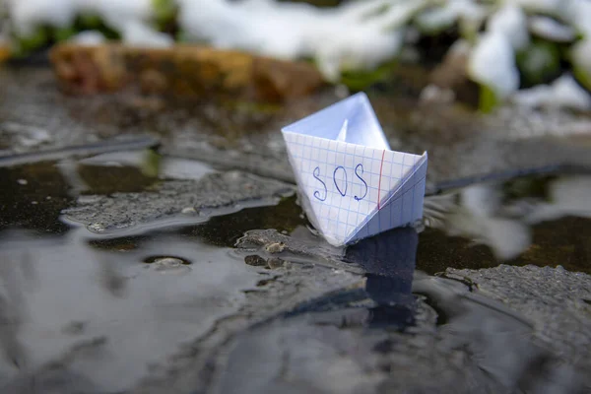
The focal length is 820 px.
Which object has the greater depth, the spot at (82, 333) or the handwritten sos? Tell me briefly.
The handwritten sos, I'd say.
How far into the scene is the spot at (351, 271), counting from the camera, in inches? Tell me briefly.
Roughly 15.8 inches.
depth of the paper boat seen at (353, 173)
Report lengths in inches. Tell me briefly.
I'd say 16.6 inches.
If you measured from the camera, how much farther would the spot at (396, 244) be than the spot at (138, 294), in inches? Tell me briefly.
The spot at (396, 244) sits 2.4 inches further back.
